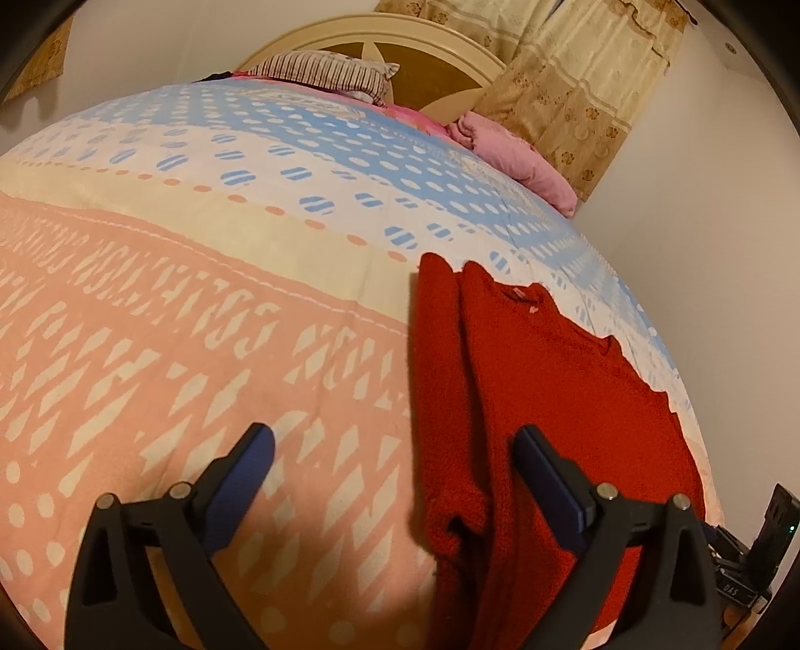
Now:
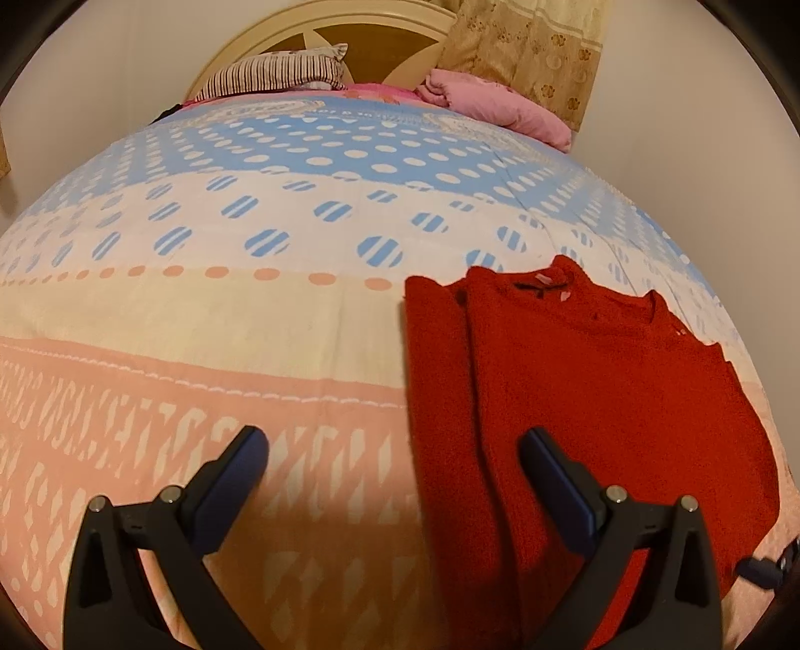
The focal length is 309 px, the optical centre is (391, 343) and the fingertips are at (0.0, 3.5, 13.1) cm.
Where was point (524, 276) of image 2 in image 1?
[504, 286]
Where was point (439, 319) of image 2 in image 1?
[442, 287]
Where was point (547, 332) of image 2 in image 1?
[516, 323]
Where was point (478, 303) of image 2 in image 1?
[470, 284]
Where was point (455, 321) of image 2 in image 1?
[453, 292]
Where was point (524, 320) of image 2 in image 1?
[502, 311]
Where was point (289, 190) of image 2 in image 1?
[336, 174]
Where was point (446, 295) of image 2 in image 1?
[448, 274]
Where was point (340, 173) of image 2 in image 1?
[375, 176]
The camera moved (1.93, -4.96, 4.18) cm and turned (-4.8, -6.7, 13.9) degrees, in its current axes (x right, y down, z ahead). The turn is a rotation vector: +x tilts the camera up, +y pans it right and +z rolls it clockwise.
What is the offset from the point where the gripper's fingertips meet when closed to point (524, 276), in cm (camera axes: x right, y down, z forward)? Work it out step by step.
Same point in image 1: (504, 286)
Lens distortion: small
Without the rotation = (504, 286) rotated by (4.8, 6.7, -13.9) degrees = (528, 223)
Shift in y = 223 − 276 = -53 px
Pixels from centre = 223 − 343 = -120 px
Depth = (focal length × move down − pixels from centre × move ahead) / shift = (309 × (-4.96) − (-120) × 4.18) / (-53) = (-1532.64 − (-501.6)) / (-53) = -1031.04 / (-53) = 19.5 cm
Right of the camera ≈ 9.1 cm
Down from the camera ≈ -4.6 cm
From the fingertips = (right, down, depth) − fingertips = (9.1, -4.6, 19.5) − (0.0, 3.5, 13.1) = (9.1, -8.1, 6.4) cm
Would closing now pinch that exact spot? no
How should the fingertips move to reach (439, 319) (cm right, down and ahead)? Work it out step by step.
Same point in image 1: (442, 287)
Lens distortion: small
Without the rotation = (442, 287) rotated by (4.8, 6.7, -13.9) degrees = (462, 243)
Shift in y = 243 − 319 = -76 px
Pixels from centre = 243 − 343 = -100 px
Depth = (focal length × move down − pixels from centre × move ahead) / shift = (309 × (-4.96) − (-100) × 4.18) / (-76) = (-1532.64 − (-418)) / (-76) = -1114.64 / (-76) = 14.7 cm
Right of the camera = (x − centre x) × depth / focal length = (439 − 391) × 14.7 / 309 = 2.3 cm
Down from the camera = (y − centre y) × depth / focal length = (319 − 343) × 14.7 / 309 = -1.1 cm
From the fingertips = (right, down, depth) − fingertips = (2.3, -1.1, 14.7) − (0.0, 3.5, 13.1) = (2.3, -4.6, 1.6) cm
Would closing now pinch that exact spot? no
